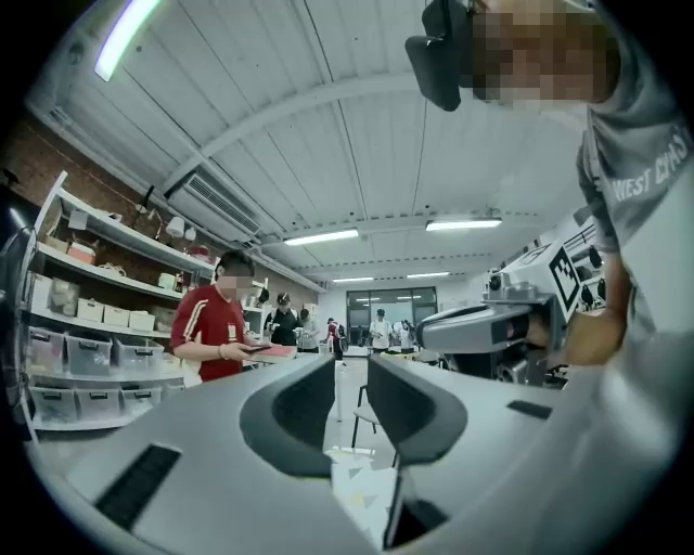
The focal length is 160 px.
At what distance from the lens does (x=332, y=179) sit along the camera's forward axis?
1.781 m

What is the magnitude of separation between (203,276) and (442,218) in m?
3.831

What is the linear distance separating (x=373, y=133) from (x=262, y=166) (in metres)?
1.226

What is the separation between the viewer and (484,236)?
9.277 ft

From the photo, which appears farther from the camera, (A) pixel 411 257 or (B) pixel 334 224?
(A) pixel 411 257

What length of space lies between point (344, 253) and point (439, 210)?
2212 millimetres

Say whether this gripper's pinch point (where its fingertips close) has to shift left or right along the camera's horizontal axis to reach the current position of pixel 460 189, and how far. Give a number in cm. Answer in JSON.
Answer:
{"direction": "right", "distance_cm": 148.6}

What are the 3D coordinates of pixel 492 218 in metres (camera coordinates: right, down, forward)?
(1.964, -0.818, 1.725)

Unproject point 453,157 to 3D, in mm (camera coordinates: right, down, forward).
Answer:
(1147, -1319, 1359)

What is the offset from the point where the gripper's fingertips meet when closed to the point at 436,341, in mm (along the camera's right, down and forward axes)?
(68, 2, 17)

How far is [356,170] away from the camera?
165.7 centimetres

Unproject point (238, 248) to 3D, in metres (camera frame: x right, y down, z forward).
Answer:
(-1.987, -0.532, 2.593)

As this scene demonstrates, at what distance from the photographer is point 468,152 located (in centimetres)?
124.7

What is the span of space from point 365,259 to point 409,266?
1.156 meters

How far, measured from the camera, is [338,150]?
1.401m

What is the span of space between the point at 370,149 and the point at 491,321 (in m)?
1.860

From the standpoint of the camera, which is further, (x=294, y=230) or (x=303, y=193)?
(x=294, y=230)

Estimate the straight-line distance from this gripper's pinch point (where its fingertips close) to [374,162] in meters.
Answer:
1.959

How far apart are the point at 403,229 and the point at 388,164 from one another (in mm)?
1068

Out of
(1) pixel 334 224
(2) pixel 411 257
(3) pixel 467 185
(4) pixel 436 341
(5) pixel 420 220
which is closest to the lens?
(4) pixel 436 341

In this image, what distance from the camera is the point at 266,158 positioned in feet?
4.638

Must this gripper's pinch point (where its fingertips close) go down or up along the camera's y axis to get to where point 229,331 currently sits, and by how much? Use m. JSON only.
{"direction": "down", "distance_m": 0.242}

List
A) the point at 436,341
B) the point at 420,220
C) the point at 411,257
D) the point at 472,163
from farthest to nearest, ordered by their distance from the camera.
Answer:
the point at 411,257 > the point at 420,220 > the point at 472,163 > the point at 436,341

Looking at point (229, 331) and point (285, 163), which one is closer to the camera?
point (229, 331)

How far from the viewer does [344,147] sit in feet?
4.518

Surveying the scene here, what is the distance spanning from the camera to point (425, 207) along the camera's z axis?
2214mm

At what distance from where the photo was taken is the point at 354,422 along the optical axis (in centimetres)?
159.5
